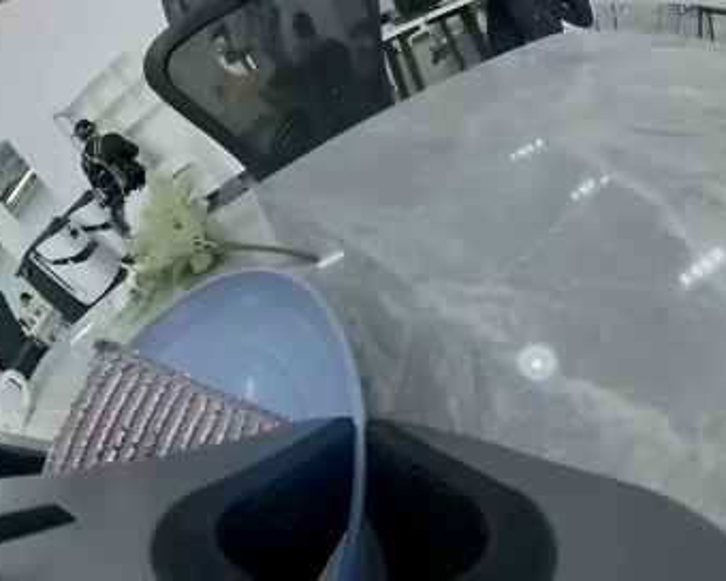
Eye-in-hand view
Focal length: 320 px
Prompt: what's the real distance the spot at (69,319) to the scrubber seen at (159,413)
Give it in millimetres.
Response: around 3777 mm

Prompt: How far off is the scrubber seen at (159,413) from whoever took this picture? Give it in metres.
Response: around 0.095 m

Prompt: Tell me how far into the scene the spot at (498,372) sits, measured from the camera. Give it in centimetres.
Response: around 11.8 cm

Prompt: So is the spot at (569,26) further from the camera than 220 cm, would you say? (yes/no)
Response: no

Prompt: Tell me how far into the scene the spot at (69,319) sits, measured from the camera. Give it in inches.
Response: around 101.2 in

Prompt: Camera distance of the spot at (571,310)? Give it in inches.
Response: around 4.6 in

